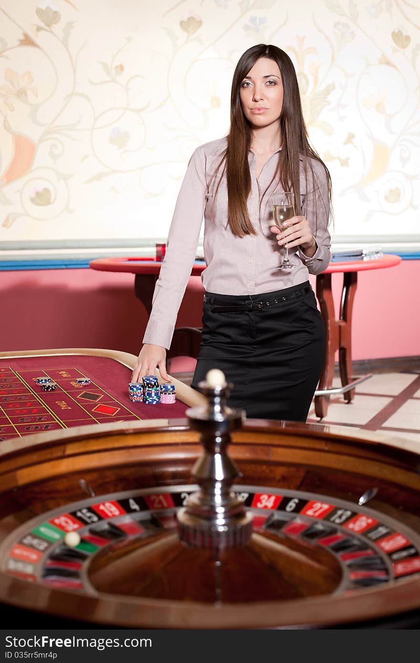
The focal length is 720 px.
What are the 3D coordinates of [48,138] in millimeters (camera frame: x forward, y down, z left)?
(4121, -1103, 921)

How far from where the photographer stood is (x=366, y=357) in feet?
17.3

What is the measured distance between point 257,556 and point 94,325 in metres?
3.94

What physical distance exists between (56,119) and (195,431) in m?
3.69

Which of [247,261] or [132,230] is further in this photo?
[132,230]

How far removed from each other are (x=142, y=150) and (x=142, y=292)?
3.86 feet

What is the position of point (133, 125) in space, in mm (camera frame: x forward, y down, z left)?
(4332, -1234, 456)

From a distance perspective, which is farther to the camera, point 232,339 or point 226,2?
point 226,2

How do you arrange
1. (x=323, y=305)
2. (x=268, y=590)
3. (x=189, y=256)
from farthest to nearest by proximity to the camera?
(x=323, y=305)
(x=189, y=256)
(x=268, y=590)

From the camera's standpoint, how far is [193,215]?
6.57 ft

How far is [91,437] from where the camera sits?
0.76m

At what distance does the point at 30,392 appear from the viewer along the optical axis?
149 centimetres

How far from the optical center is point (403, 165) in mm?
5160

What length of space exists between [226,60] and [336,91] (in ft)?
2.79

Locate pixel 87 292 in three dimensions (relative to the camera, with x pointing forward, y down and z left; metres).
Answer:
(4.38, -0.24, 0.74)

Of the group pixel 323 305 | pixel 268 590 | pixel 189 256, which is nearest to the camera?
pixel 268 590

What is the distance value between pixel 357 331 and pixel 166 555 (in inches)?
189

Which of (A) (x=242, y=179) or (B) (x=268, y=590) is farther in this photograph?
(A) (x=242, y=179)

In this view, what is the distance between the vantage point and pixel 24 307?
423 cm

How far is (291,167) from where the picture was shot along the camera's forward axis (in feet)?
6.79

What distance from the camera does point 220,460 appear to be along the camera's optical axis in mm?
578

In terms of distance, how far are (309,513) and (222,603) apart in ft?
0.72

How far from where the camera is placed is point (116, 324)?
176 inches
